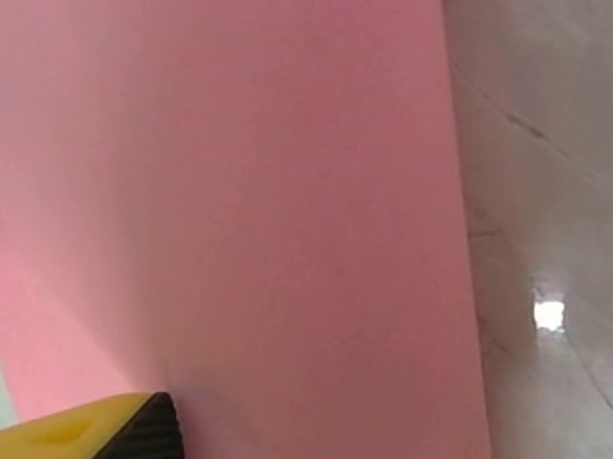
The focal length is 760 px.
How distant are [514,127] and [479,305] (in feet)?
0.074

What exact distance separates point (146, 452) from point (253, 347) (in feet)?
0.059

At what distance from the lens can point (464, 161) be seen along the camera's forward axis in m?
0.081

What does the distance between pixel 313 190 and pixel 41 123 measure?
0.132ft

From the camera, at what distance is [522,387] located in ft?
0.295

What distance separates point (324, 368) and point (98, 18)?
0.170 ft

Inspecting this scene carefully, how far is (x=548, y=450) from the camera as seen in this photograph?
0.092 metres

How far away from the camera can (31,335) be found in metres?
0.124

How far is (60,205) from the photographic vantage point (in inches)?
4.25

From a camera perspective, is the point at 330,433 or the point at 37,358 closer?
the point at 330,433

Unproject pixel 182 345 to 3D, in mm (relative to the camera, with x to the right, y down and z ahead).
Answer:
(-16, 15, 107)

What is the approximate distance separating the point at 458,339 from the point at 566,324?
13 millimetres

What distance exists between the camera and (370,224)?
8.7 centimetres

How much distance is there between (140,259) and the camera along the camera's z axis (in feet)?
0.342

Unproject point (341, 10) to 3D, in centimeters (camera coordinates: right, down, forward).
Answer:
(0.4, -2.4, 8.0)

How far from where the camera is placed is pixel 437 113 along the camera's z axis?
0.261 feet

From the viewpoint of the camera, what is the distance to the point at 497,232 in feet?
0.272

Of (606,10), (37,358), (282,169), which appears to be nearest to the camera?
(606,10)

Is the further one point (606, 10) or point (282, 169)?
point (282, 169)

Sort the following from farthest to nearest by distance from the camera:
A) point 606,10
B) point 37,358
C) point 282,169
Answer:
point 37,358, point 282,169, point 606,10

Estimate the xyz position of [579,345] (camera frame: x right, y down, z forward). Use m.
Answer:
(0.031, 0.013, 0.084)
